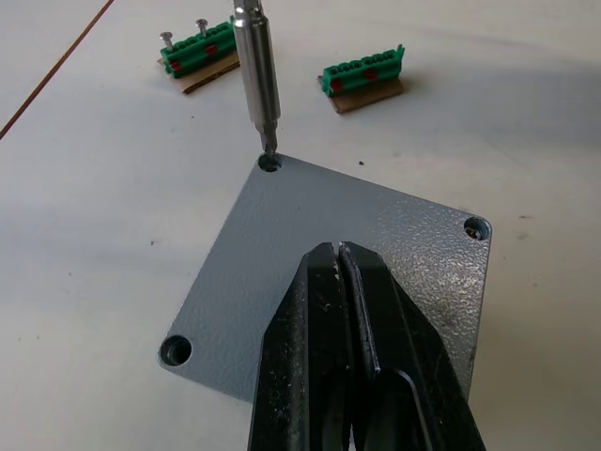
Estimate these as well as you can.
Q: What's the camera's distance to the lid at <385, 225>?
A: roughly 0.108 meters
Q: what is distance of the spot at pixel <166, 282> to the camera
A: roughly 0.156 meters
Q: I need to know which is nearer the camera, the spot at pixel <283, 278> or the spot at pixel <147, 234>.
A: the spot at pixel <283, 278>
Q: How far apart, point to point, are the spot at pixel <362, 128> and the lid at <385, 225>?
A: roughly 0.108 meters
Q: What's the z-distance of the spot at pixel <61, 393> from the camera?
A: roughly 0.135 meters
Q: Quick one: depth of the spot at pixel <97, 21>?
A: roughly 0.236 meters
